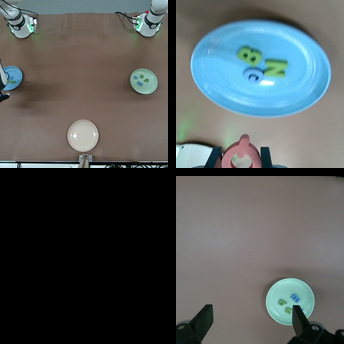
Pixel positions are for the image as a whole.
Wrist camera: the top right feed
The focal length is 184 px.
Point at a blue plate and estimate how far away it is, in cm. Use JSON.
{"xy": [303, 65], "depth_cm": 25.5}
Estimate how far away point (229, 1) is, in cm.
20.3
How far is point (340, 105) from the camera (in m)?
0.329
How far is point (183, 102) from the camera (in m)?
0.381
